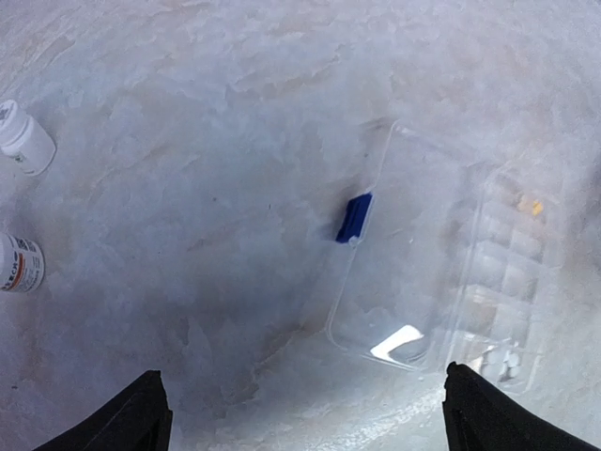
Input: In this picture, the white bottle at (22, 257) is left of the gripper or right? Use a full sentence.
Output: Relative to the gripper, the white bottle at (22, 257) is on the left.
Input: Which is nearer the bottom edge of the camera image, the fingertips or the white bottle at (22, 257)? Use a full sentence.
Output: The fingertips are closer to the bottom edge than the white bottle at (22, 257).
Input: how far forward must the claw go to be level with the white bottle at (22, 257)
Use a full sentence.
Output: Only counting the approach direction, the white bottle at (22, 257) is forward of the fingertip plane by 0.055 metres.
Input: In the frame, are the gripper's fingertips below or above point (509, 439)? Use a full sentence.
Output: The gripper's fingertips appear above point (509, 439) in the frame.
